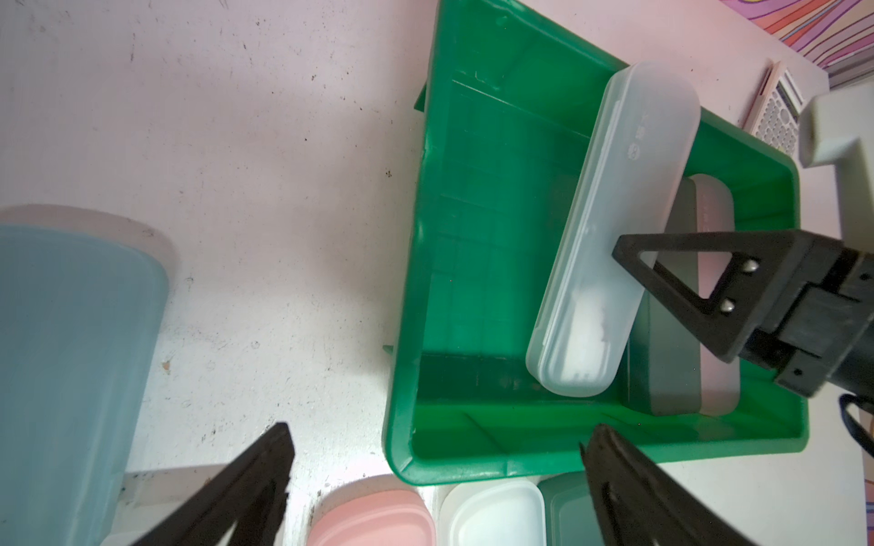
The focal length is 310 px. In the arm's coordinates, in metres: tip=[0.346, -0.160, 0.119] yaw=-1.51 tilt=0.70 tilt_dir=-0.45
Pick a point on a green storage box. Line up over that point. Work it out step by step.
Green storage box: pixel (517, 76)
Spot straight below the gripper: (399, 400)
Error right in the picture ≈ 0.090 m
Error up in the picture ≈ 0.192 m
Picture right, in the arm's axes = (cos(yaw), sin(yaw)) = (cos(-1.51), sin(-1.51)) = (0.061, -0.998)
Picture up, in the arm's axes = (-sin(yaw), cos(yaw)) = (0.998, 0.061)
Move = error right × picture right + error up × picture up = 0.090 × (0.061, -0.998) + 0.192 × (0.998, 0.061) = (0.197, -0.078) m
Goal = tip + move = (0.346, -0.160) + (0.197, -0.078) = (0.543, -0.238) m
Length of the move = √(0.197² + (-0.078)²) = 0.212 m
Lined up to begin with (within 0.02 m)? 0.212 ≥ 0.02, so no
